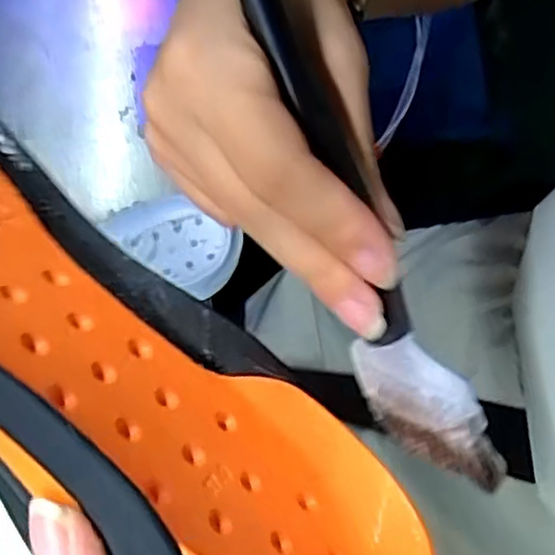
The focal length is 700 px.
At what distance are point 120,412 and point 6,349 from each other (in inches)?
1.41

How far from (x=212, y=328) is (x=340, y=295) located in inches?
2.38

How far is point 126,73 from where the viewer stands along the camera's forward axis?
58.9cm

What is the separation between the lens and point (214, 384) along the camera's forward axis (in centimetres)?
23.5

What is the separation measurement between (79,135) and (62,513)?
1.491 feet

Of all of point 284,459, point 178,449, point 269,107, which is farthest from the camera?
point 284,459

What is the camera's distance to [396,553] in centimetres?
20.8

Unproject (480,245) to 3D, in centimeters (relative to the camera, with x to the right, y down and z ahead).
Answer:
(11.5, -1.7, 40.1)

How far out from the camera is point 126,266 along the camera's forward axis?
9.59 inches

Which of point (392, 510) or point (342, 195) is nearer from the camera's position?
point (342, 195)

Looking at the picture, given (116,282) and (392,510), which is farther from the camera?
(116,282)

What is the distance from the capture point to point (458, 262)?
398 mm

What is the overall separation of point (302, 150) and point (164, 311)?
8.7 cm

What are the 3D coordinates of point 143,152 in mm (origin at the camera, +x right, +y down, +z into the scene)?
(-106, -98, 564)

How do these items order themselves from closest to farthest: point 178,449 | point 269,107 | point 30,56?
1. point 269,107
2. point 178,449
3. point 30,56

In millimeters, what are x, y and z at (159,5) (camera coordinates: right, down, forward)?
(-98, -225, 597)

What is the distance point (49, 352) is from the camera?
0.200 m

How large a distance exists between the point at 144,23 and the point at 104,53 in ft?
0.138

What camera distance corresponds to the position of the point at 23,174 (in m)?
0.263

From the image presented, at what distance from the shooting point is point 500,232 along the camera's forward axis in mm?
402

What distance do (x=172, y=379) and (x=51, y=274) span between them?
53mm

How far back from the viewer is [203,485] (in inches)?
7.93

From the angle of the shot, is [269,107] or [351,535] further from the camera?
[351,535]
